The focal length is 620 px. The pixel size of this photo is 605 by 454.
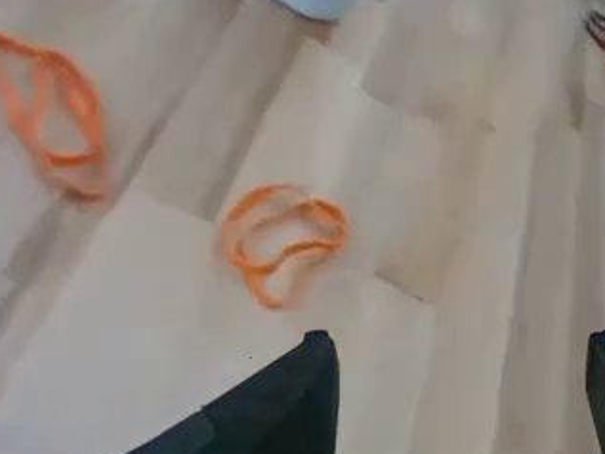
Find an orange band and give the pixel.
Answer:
[283, 241]

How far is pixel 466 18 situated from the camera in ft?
1.568

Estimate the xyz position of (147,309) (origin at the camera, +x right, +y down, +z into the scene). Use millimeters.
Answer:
(-67, 37, 290)

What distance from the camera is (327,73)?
39.6 cm

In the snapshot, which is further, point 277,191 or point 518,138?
point 518,138

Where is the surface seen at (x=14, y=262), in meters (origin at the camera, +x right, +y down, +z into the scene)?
(-0.118, 0.015, 0.282)

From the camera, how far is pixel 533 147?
0.436 m

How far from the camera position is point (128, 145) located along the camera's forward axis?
0.325 meters

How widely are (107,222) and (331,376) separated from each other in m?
0.229

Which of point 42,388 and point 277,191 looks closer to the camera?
point 42,388

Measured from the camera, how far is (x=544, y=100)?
1.532ft

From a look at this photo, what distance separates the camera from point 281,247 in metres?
0.327

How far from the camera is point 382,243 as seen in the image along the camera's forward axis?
350mm

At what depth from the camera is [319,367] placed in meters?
0.090

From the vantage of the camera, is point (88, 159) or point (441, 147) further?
point (441, 147)

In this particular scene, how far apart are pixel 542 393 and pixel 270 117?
0.225 metres

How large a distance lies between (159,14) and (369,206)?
0.161 m

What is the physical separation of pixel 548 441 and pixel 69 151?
0.290 metres
